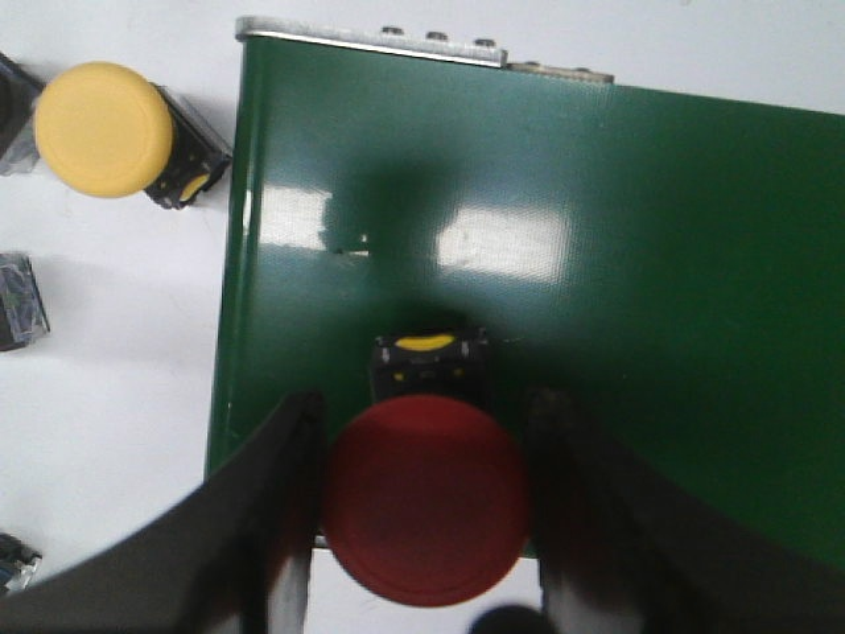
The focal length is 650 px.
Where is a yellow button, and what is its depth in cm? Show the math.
Location: (103, 124)
Edge pixels: (34, 129), (172, 129)
Size in the image = 172 - 34 = 138 px
Physical size ≈ 3.9 cm
Distance from the camera = focal length · physical size / size in the image = 650 · 3.9 / 138 = 18.4 cm
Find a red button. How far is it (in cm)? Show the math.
Location: (427, 498)
Edge pixels: (425, 395), (425, 605)
Size in the image = 605 - 395 = 210 px
Physical size ≈ 3.6 cm
Distance from the camera = focal length · physical size / size in the image = 650 · 3.6 / 210 = 11.1 cm
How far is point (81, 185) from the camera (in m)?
0.189
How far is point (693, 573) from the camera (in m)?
0.064
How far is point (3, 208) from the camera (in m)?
0.262
